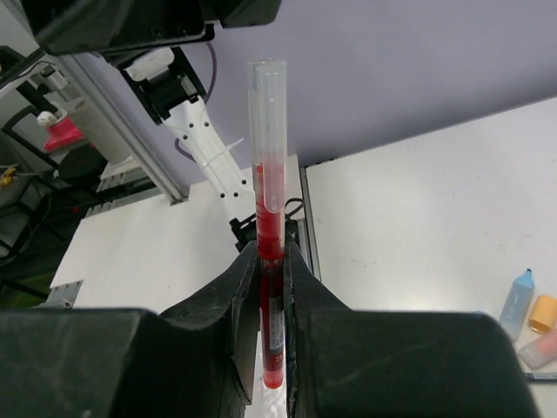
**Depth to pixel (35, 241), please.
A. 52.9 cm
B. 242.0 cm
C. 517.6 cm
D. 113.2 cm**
B. 242.0 cm

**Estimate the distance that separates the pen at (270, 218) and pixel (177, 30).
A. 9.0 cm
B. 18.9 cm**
A. 9.0 cm

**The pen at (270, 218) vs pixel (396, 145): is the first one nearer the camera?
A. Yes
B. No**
A. Yes

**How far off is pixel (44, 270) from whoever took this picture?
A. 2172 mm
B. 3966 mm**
A. 2172 mm

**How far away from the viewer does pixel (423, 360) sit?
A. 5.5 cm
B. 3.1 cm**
B. 3.1 cm

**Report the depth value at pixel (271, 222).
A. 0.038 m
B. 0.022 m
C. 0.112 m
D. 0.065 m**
C. 0.112 m

